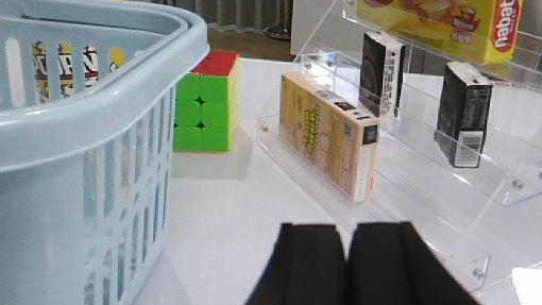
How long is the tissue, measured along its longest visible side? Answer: 8.2cm
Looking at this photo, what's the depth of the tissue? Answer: 40.5cm
